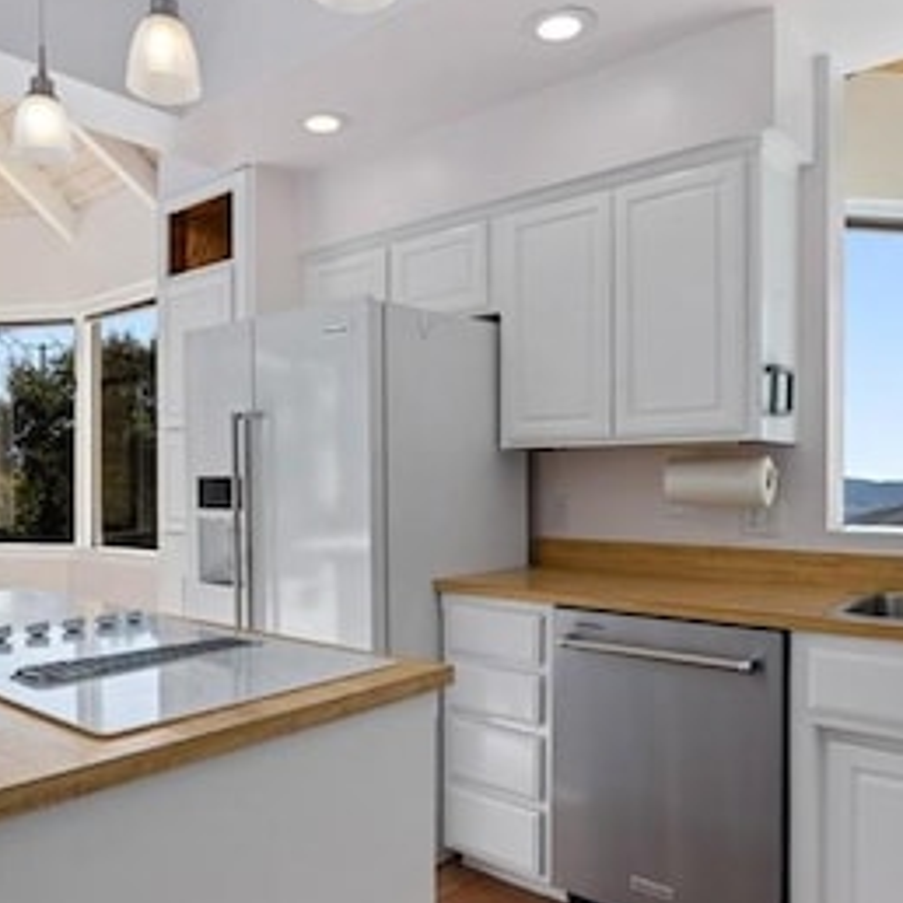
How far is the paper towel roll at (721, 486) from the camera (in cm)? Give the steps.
Edges: (662, 487), (779, 481)
Actual span ≈ 36.4 cm
Apparent span = sqrt((779 - 662)^2 + (487 - 481)^2) = 117 px
Focal length ≈ 920 px
Depth = focal length * actual span / apparent span = 920 * 36.4 / 117 = 286.2 cm
